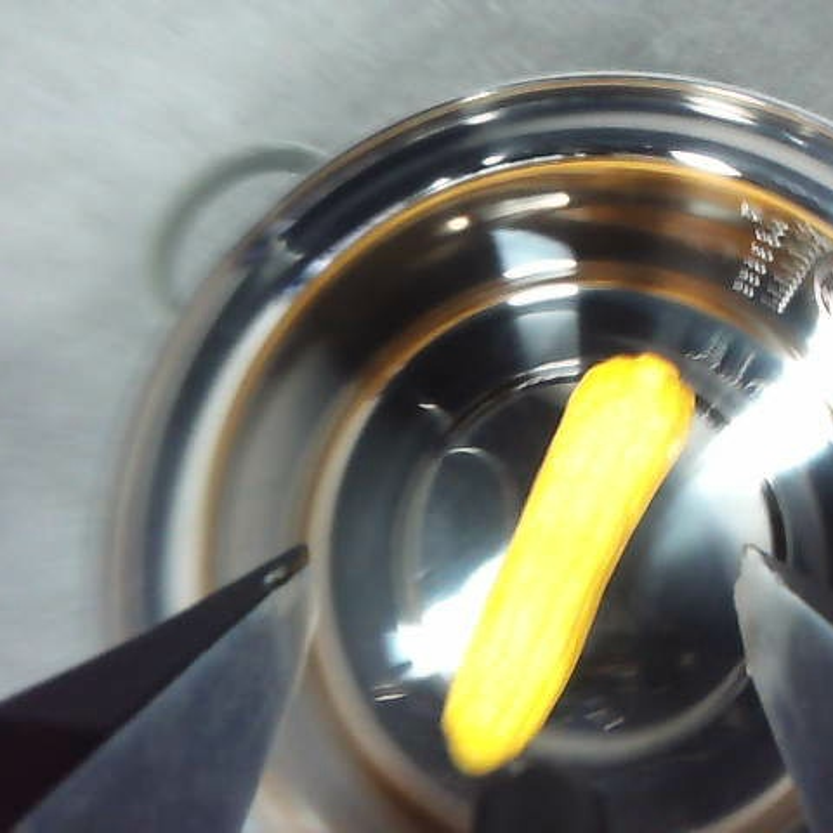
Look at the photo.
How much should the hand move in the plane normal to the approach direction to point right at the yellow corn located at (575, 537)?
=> 1.4 centimeters to the right / 4.5 centimeters down
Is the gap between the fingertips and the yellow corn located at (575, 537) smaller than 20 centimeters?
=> yep
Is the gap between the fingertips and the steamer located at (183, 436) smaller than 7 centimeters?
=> nope
